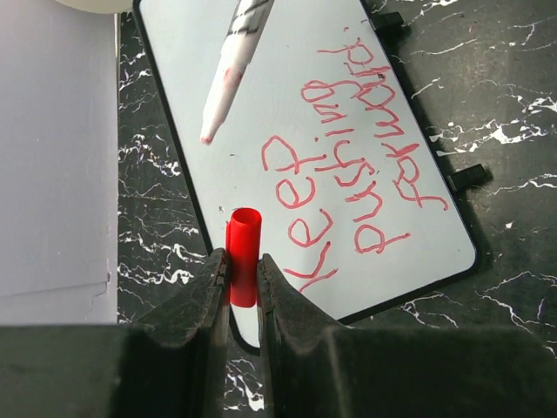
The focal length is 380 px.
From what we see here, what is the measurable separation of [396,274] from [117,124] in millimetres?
577

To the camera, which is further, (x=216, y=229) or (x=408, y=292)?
(x=408, y=292)

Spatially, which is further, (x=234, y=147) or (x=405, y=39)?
(x=405, y=39)

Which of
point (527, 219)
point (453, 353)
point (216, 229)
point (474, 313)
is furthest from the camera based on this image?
point (474, 313)

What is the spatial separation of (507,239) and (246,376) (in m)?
0.345

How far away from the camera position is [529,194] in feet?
1.017

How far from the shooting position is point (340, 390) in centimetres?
3.0

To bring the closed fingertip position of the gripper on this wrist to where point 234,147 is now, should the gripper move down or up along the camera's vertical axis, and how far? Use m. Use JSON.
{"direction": "up", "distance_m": 0.065}

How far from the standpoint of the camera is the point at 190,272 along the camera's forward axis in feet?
1.823

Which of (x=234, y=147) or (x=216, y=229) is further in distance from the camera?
(x=234, y=147)

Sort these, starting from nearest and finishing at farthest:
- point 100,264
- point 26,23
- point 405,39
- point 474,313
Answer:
point 474,313 < point 405,39 < point 26,23 < point 100,264

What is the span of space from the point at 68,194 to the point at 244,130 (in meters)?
0.489

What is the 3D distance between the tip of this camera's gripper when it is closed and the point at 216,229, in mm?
112

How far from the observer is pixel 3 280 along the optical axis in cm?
56.0

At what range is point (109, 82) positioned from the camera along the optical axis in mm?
676

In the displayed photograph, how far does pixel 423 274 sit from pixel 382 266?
3.4 centimetres

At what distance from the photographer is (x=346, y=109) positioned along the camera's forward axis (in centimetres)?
31.7

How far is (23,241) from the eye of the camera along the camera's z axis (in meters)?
0.579

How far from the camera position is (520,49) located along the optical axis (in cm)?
31.2

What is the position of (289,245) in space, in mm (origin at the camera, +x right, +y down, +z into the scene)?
(7, 26, 268)

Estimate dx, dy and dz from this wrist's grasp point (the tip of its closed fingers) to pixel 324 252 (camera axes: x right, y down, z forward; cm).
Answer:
(4.6, 1.2, 12.5)

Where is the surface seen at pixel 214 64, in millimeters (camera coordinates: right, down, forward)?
(-51, -114, 293)

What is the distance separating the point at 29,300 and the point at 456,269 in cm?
63.3

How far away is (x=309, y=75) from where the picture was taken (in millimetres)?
316

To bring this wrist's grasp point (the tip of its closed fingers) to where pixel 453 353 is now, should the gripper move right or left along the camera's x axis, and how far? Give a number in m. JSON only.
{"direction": "right", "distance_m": 0.029}

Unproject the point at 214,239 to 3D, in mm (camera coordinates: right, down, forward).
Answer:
(-44, 21, 255)

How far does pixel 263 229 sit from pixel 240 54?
166 millimetres
